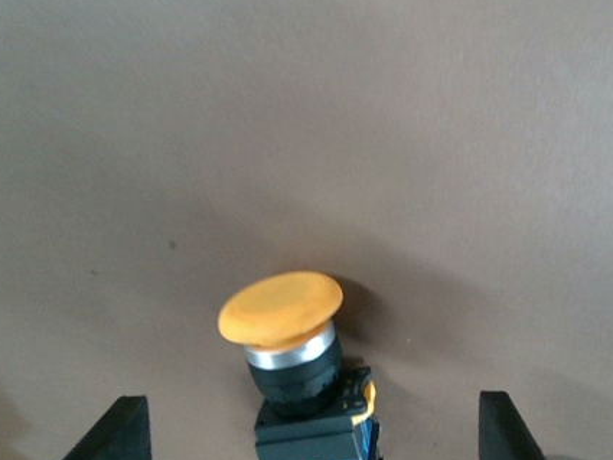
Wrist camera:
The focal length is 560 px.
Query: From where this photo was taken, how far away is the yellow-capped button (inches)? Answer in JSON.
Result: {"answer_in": 7}
